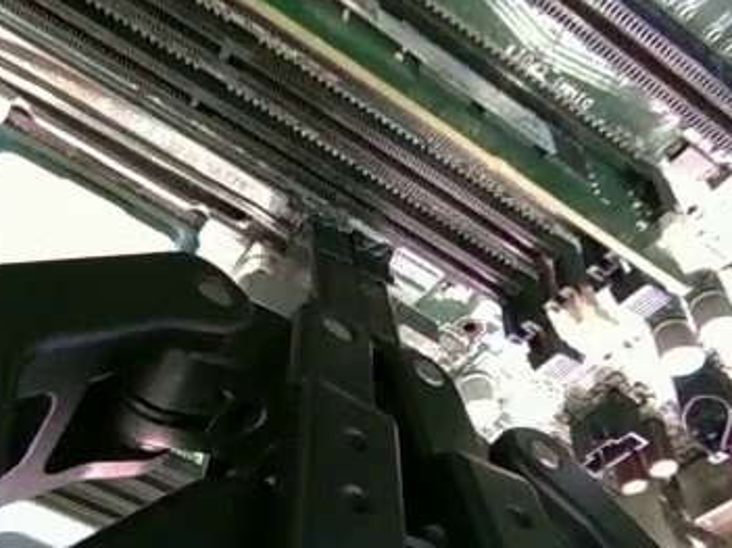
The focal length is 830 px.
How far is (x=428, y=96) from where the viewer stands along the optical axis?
113 mm

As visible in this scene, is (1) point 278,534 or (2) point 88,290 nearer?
(1) point 278,534

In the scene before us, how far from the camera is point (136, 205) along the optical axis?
0.150m

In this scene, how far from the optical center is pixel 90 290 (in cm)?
9.8

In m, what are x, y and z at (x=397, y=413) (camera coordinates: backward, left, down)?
(-0.113, -0.004, 0.019)

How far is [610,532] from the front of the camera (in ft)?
0.351

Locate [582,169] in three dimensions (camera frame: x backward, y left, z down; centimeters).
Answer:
(-13.1, -3.2, -1.6)

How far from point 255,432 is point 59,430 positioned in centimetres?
2.4

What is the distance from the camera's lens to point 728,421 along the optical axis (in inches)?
6.71

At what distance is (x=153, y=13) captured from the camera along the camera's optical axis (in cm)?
13.1

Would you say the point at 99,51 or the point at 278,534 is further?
the point at 99,51

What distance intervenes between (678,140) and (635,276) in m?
0.024

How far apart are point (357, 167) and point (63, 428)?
0.076m

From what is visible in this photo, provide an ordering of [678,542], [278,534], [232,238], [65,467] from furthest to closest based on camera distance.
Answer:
1. [678,542]
2. [232,238]
3. [65,467]
4. [278,534]

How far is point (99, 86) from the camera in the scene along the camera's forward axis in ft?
0.456

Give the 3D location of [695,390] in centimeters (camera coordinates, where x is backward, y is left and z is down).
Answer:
(-17.7, -6.7, 2.4)

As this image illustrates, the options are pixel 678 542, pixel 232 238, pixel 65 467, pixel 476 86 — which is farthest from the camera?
pixel 678 542

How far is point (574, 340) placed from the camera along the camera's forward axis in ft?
0.502

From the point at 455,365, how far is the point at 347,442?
0.304 ft

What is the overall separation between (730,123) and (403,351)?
0.062m

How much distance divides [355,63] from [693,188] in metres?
0.077

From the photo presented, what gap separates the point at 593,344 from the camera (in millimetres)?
152

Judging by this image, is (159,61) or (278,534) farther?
(159,61)
